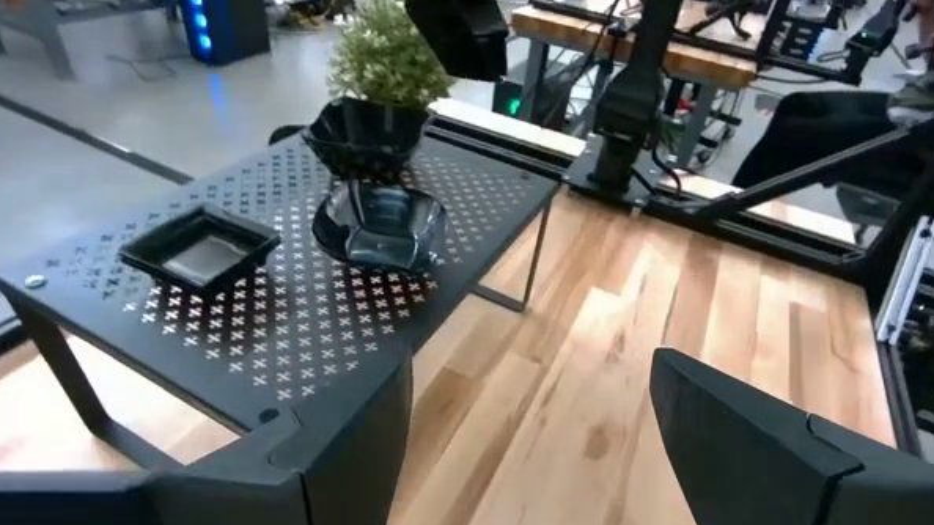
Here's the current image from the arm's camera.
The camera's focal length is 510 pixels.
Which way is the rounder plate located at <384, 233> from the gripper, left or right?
Left

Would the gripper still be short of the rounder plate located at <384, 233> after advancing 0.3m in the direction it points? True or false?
False

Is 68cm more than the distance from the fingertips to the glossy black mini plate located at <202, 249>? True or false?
True

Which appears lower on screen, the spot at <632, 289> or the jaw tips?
The jaw tips

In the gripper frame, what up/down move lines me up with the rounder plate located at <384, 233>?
Down by 0.024m

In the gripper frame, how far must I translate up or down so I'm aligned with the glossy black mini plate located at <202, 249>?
Down by 0.030m

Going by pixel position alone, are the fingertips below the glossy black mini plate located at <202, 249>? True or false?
True

